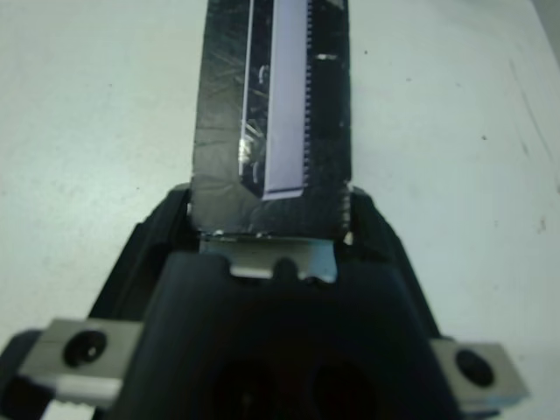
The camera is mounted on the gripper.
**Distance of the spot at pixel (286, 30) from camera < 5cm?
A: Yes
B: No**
B

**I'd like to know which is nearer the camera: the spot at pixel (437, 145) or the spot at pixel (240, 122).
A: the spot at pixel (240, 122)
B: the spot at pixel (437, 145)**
A

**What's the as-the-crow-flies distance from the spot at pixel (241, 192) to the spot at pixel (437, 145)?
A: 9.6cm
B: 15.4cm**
B

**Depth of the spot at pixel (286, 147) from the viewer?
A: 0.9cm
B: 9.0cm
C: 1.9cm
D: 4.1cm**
B

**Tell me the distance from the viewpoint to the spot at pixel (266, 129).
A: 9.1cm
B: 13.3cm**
A

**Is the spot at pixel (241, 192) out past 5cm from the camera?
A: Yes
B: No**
A

